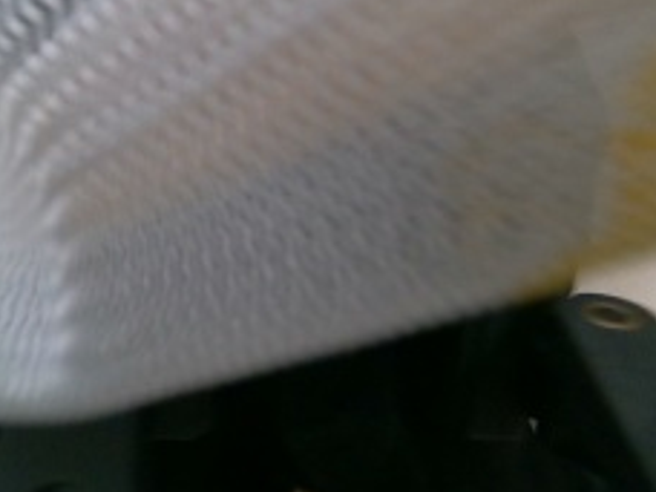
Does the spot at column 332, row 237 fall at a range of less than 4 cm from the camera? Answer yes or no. no
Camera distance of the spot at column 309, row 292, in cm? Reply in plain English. The z-distance from the camera to the spot at column 309, row 292 is 7.3 cm.
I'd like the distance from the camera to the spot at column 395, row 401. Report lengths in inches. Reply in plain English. Measured from the camera, the spot at column 395, row 401 is 3.1 in away.
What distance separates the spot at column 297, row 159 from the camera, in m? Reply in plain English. Seen from the camera, the spot at column 297, row 159 lies at a depth of 0.066 m.
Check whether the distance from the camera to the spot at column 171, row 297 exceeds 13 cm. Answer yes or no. no
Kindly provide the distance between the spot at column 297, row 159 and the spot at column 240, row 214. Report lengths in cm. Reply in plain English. The direct distance between the spot at column 297, row 159 and the spot at column 240, row 214 works out to 0.9 cm.
